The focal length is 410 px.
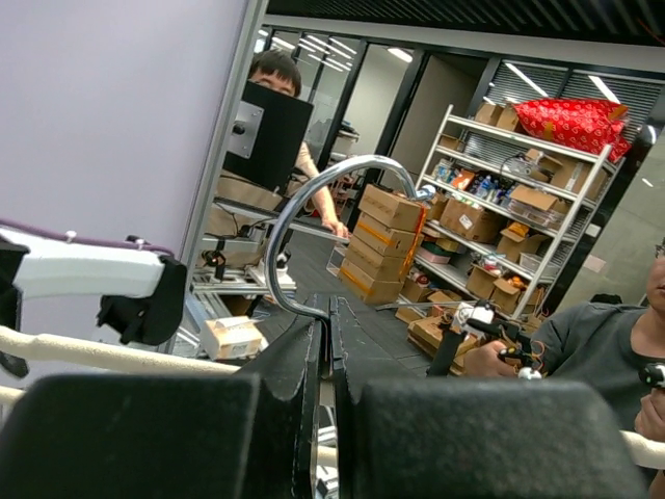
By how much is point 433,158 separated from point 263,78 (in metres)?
3.32

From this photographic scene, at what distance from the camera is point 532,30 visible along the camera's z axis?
3.68 meters

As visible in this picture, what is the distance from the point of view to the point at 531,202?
3228 millimetres

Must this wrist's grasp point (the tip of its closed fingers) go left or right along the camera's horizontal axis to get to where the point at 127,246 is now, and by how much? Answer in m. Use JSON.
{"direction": "left", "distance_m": 0.248}

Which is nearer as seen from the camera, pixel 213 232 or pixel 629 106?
pixel 213 232

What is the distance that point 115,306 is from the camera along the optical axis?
0.53 m

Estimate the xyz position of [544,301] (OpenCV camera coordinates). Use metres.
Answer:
(1.863, 0.431, 3.556)

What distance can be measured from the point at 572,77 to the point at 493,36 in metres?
0.92

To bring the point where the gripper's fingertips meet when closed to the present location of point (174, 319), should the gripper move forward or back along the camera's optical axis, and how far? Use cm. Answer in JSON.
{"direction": "forward", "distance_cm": 40.0}

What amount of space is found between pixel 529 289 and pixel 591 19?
2143 millimetres

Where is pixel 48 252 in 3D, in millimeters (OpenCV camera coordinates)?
(-262, -1, 368)

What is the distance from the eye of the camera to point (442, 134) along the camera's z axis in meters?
4.13

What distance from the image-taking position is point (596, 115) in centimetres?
308.5

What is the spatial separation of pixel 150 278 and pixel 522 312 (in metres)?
3.39

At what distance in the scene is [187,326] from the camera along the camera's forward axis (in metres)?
1.14

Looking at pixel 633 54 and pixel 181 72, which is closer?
pixel 181 72

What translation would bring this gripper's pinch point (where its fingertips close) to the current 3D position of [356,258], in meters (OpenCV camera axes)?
(0.233, 0.032, 3.959)

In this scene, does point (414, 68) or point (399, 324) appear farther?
point (414, 68)

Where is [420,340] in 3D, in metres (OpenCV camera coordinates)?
(0.723, 0.731, 3.394)

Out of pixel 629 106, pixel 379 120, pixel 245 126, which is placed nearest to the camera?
pixel 245 126

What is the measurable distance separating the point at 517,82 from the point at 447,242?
1713 mm

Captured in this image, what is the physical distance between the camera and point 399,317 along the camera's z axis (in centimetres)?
392.1

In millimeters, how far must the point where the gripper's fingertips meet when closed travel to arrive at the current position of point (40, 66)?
670

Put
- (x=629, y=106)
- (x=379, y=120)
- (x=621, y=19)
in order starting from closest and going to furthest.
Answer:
(x=621, y=19) → (x=629, y=106) → (x=379, y=120)

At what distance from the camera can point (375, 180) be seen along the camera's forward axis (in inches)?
196.27

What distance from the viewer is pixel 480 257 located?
3813mm

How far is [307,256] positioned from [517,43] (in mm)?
3010
